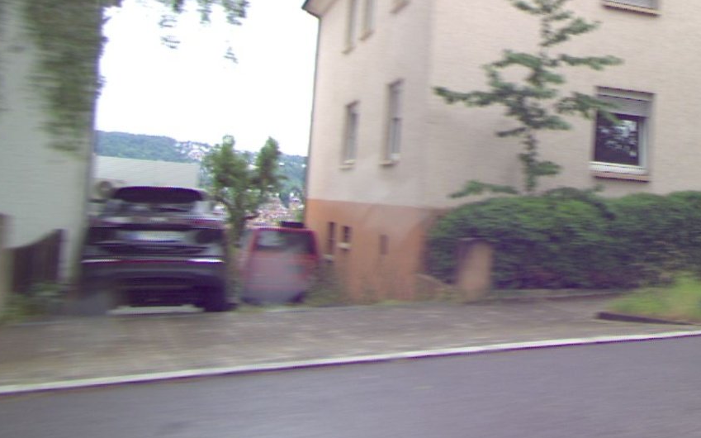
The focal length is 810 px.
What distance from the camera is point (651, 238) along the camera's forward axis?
39.7 ft

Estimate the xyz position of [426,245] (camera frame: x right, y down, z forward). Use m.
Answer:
(1.22, 0.41, 12.99)

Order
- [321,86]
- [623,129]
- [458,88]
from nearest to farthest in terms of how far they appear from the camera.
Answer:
[458,88] < [623,129] < [321,86]

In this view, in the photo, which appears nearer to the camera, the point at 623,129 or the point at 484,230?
the point at 484,230

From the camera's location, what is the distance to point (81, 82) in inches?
358

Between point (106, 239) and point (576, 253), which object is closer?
point (106, 239)

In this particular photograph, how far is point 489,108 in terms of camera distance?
13.9m

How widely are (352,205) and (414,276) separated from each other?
5.97 metres

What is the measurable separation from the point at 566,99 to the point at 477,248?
2.96m

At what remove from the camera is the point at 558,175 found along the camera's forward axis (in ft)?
46.7

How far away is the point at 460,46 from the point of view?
542 inches

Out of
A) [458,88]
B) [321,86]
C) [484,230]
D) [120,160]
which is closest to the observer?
[484,230]

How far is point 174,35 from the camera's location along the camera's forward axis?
1345cm

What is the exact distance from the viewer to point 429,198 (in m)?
13.8

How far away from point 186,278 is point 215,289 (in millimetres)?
452

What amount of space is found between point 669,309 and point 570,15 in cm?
727

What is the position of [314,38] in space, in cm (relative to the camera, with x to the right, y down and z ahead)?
(-112, -558, 2652)

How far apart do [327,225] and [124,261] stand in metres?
12.2

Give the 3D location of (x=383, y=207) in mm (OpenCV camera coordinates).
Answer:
(648, -223, 15742)

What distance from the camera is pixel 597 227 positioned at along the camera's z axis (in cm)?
1182

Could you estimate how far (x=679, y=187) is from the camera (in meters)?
12.8

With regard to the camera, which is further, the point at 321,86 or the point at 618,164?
the point at 321,86

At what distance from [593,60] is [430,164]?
3.26 m
